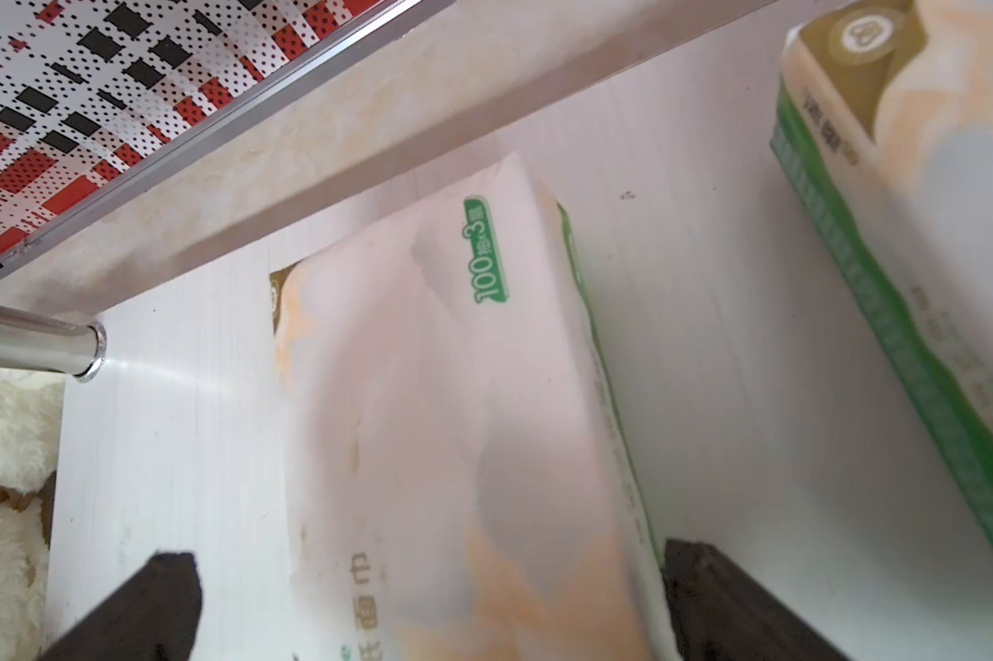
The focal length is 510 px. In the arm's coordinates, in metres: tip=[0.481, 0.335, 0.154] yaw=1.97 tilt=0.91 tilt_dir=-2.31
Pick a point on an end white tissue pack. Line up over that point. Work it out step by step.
End white tissue pack: pixel (480, 637)
Spot straight below the gripper: (453, 583)
Gap right in the picture ≈ 0.006 m
Gap up in the picture ≈ -0.008 m
Picture right, in the arm's axes = (cos(yaw), sin(yaw)) = (cos(1.97), sin(1.97)) = (-0.389, 0.921)
Picture up, in the arm's axes = (-sin(yaw), cos(yaw)) = (-0.921, -0.389)
Move = gap right × picture right + gap up × picture up = 0.006 × (-0.389, 0.921) + (-0.008) × (-0.921, -0.389) = (0.005, 0.009) m
New position = tip + move = (0.481, 0.335) + (0.005, 0.009) = (0.486, 0.344) m
Length of the move = √(0.005² + 0.009²) = 0.010 m
Already lined up (within 0.02 m)? 0.010 < 0.02, so yes
